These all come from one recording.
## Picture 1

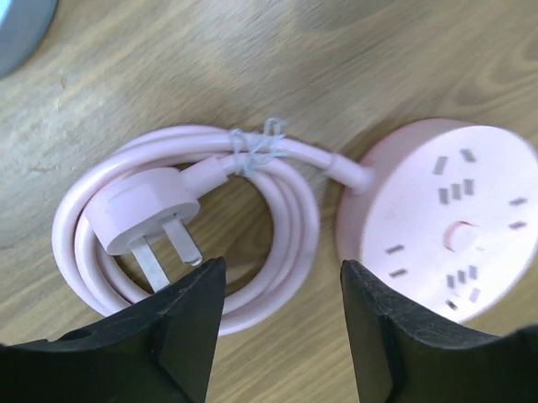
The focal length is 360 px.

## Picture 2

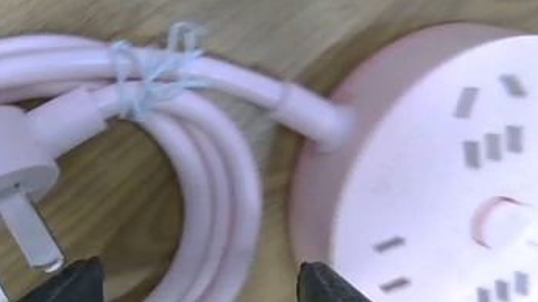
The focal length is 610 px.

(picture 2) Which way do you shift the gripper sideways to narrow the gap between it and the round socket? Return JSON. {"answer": "right"}
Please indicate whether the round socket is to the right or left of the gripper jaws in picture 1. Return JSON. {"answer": "right"}
